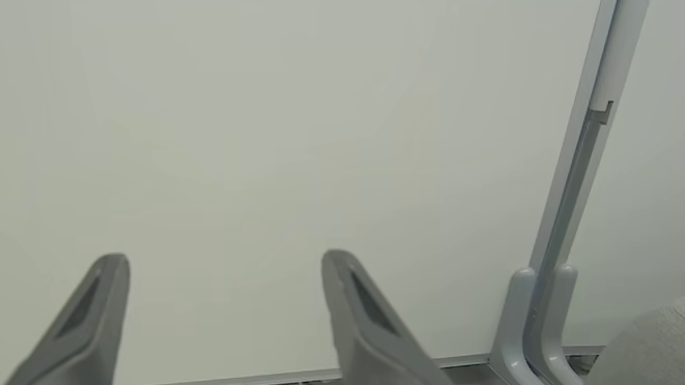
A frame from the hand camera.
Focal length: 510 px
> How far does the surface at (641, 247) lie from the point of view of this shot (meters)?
Depth: 0.947 m.
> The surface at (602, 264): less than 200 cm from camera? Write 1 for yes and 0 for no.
1
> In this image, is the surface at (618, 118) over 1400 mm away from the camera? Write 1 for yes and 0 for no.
0
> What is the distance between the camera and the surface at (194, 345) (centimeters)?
71.0 cm, roughly.
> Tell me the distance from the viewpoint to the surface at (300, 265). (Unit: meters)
I'd say 0.727 m.
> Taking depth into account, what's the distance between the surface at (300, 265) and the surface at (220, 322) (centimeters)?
14.4 cm or so.
